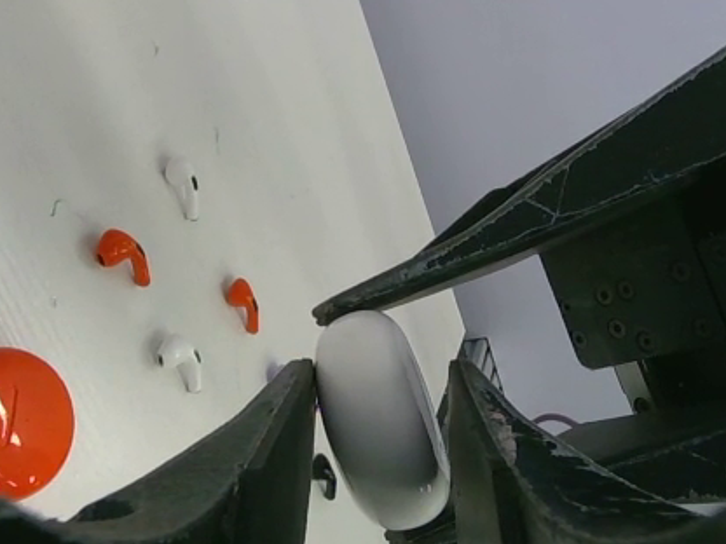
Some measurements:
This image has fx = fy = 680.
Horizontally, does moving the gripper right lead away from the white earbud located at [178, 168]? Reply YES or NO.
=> YES.
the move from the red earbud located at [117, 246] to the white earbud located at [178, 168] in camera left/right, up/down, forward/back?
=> Right by 0.6 cm; up by 4.3 cm; forward by 6.3 cm.
